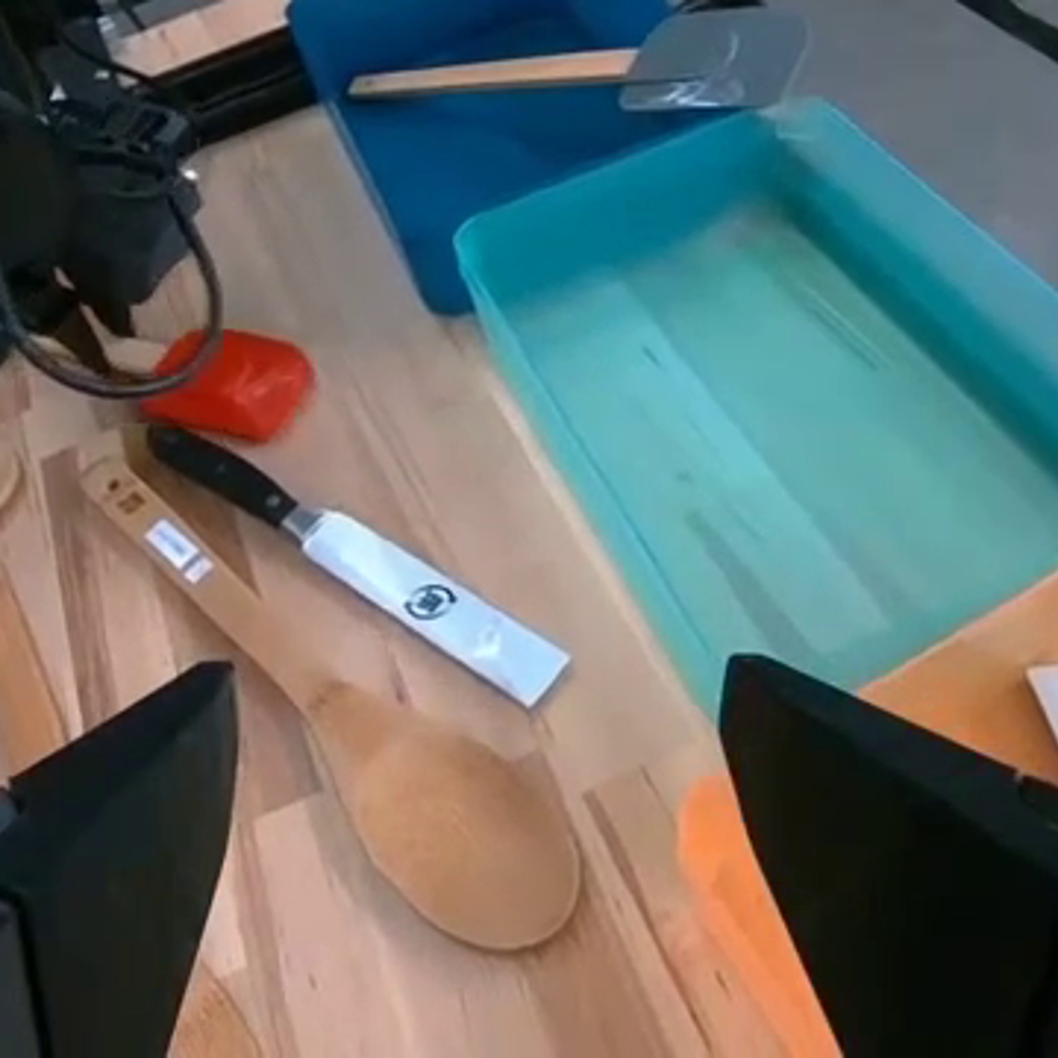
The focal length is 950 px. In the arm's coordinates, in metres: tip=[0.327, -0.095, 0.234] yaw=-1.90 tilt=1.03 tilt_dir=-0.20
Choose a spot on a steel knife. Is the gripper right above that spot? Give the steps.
Steel knife: at (509, 656)
Spot straight below the gripper: (611, 1054)
Offset right in the picture ≈ -0.021 m
Offset up in the picture ≈ 0.140 m
Picture right, in the arm's axes = (cos(yaw), sin(yaw)) = (cos(-1.90), sin(-1.90)) = (-0.323, -0.946)
Picture up, in the arm's axes = (-sin(yaw), cos(yaw)) = (0.946, -0.323)
Move = offset right × picture right + offset up × picture up = -0.021 × (-0.323, -0.946) + 0.140 × (0.946, -0.323) = (0.139, -0.025) m
Target = tip + move = (0.327, -0.095) + (0.139, -0.025) = (0.466, -0.120) m
Distance to move = √(0.139² + (-0.025)²) = 0.141 m
Lined up (within 0.02 m)? 0.141 ≥ 0.02, so no
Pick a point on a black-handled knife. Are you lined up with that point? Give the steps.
Black-handled knife: at (183, 451)
Spot straight below the gripper: (611, 1054)
Offset right in the picture ≈ -0.169 m
Offset up in the picture ≈ 0.260 m
Picture right, in the arm's axes = (cos(yaw), sin(yaw)) = (cos(-1.90), sin(-1.90)) = (-0.323, -0.946)
Picture up, in the arm's axes = (-sin(yaw), cos(yaw)) = (0.946, -0.323)
Move = offset right × picture right + offset up × picture up = -0.169 × (-0.323, -0.946) + 0.260 × (0.946, -0.323) = (0.301, 0.076) m
Target = tip + move = (0.327, -0.095) + (0.301, 0.076) = (0.628, -0.019) m
Distance to move = √(0.301² + 0.076²) = 0.310 m
Lined up (within 0.02 m)? 0.310 ≥ 0.02, so no
